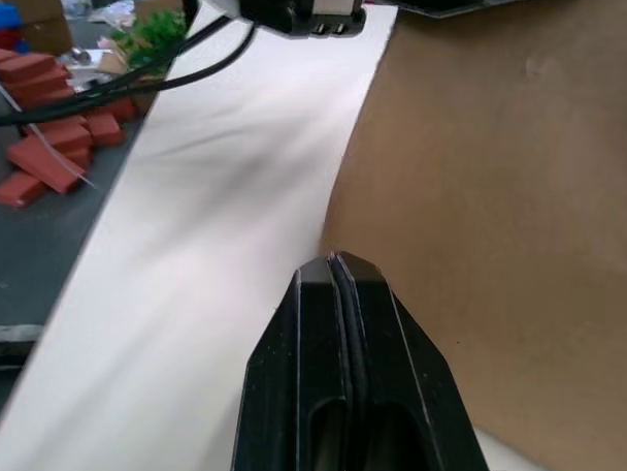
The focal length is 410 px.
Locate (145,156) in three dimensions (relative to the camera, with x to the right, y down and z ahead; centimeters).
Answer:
(-10.1, -4.8, 24.5)

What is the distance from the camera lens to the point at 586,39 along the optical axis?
86 millimetres

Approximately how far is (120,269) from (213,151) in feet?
0.349

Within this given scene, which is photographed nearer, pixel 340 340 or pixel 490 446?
pixel 340 340

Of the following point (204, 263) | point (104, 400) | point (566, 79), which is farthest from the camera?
point (204, 263)

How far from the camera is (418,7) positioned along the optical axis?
0.321ft

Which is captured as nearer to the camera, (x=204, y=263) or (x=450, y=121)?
(x=450, y=121)

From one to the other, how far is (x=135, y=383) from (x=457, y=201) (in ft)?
0.376

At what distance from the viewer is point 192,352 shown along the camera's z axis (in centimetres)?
14.3

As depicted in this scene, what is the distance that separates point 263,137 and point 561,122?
0.201 meters

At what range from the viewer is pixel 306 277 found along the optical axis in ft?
0.254

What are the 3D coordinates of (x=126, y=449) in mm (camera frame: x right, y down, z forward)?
(-54, 62, 116)

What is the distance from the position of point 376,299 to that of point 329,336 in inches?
0.46

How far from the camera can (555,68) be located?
0.090 m

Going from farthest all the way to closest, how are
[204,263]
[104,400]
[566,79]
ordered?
1. [204,263]
2. [104,400]
3. [566,79]

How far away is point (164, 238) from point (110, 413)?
0.280ft

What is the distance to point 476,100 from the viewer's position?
10.0 centimetres

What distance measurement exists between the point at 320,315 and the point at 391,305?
1.3cm

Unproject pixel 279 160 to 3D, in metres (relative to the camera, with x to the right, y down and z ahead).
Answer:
(-0.020, -0.045, 0.249)

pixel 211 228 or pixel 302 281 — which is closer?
pixel 302 281

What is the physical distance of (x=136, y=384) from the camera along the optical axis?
13.2 centimetres

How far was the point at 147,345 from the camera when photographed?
0.144 m

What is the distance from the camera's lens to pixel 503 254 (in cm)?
9.9
